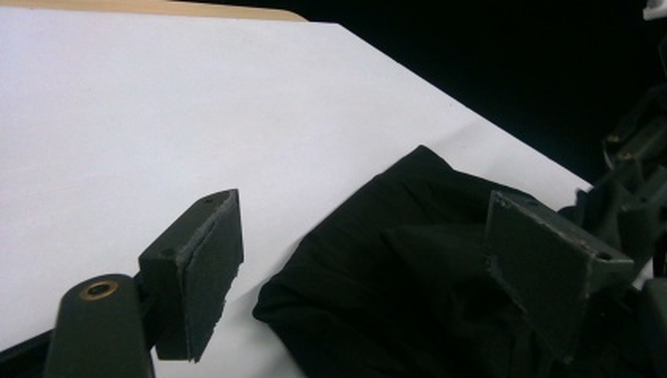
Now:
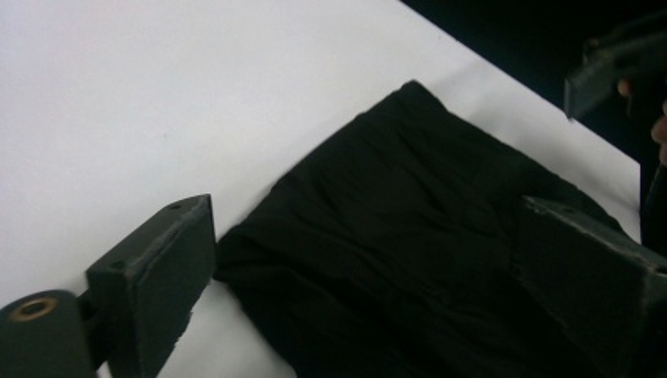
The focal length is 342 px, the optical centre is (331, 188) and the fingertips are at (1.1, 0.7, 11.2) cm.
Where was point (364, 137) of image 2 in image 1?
[375, 194]
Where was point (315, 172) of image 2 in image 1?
[333, 226]
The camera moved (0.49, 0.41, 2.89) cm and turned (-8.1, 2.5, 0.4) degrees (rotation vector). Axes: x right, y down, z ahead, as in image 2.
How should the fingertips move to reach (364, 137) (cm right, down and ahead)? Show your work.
Same point in image 1: (375, 194)
Lens distortion: small
With the camera's turn undone = (375, 194) rotated by (8.1, -2.5, -0.4) degrees = (360, 145)
Shift in y = 145 - 137 = 8 px, too small to triangulate
Depth by eye ≈ 20.4 cm
Right of the camera = (x - centre x) * depth / focal length = (364 - 331) * 20.4 / 342 = 2.0 cm
Down from the camera = (y - centre y) * depth / focal length = (137 - 188) * 20.4 / 342 = -3.0 cm
From the fingertips = (right, down, depth) - fingertips = (2.0, -3.0, 20.4) - (1.1, 0.7, 11.2) = (0.9, -3.7, 9.2) cm
Between the fingers? no
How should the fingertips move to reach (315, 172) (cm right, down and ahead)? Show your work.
Same point in image 1: (333, 226)
Lens distortion: small
With the camera's turn undone = (333, 226) rotated by (8.1, -2.5, -0.4) degrees = (318, 178)
Shift in y = 178 - 172 = 6 px, too small to triangulate
Depth by eye ≈ 16.9 cm
Right of the camera = (x - centre x) * depth / focal length = (315 - 331) * 16.9 / 342 = -0.8 cm
Down from the camera = (y - centre y) * depth / focal length = (172 - 188) * 16.9 / 342 = -0.8 cm
From the fingertips = (right, down, depth) - fingertips = (-0.8, -0.8, 16.9) - (1.1, 0.7, 11.2) = (-1.9, -1.5, 5.7) cm
Between the fingers? no
